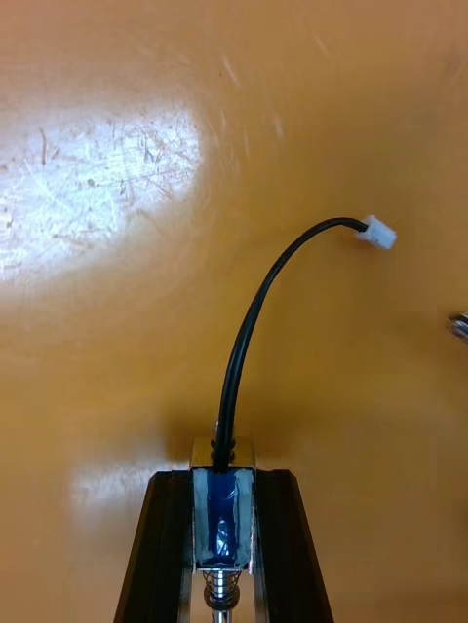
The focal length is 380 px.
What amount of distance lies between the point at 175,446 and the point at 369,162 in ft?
0.307

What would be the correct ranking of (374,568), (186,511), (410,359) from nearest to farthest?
1. (186,511)
2. (410,359)
3. (374,568)

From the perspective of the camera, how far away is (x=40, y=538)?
0.405ft

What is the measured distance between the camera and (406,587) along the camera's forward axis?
12.7cm

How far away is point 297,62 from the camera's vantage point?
87 millimetres

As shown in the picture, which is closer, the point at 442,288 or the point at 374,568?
the point at 442,288

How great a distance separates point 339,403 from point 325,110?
0.253ft

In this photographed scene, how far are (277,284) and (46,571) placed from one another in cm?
12.4

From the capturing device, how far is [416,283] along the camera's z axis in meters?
0.099

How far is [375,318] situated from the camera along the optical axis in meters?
0.102

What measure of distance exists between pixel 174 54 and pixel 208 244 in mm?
44

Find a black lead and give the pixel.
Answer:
(253, 320)

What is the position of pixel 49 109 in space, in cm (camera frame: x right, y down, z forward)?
(-4.2, -4.6, 9.0)

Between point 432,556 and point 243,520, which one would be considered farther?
point 432,556

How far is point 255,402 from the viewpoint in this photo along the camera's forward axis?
10.9 cm

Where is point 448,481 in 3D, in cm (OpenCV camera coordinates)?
(6.8, 5.5, 11.5)

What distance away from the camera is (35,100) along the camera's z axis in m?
0.089

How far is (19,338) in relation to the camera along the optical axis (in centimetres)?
10.5
